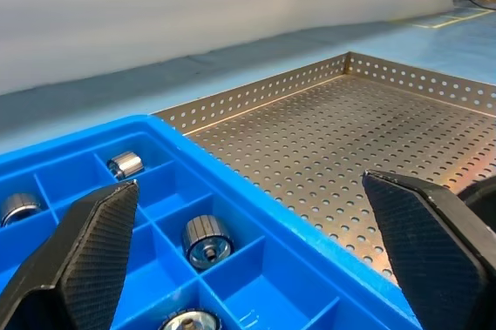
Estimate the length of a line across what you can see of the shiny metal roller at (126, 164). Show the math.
True size ≈ 2.8 cm
Opposite edges: (111, 172), (140, 157)
Size in the image = √((140 − 111)² + (172 − 157)²) = 33 px
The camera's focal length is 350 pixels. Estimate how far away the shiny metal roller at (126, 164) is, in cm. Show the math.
Distance from the camera = focal length × true size ÷ size in the image = 350 × 2.8 ÷ 33 = 29.7 cm
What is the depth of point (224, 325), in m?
0.175
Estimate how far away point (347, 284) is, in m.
0.170
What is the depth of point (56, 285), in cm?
6.0
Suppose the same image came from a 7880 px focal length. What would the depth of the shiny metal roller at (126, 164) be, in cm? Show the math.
Distance from the camera = focal length × true size ÷ size in the image = 7880 × 2.8 ÷ 33 = 668.6 cm
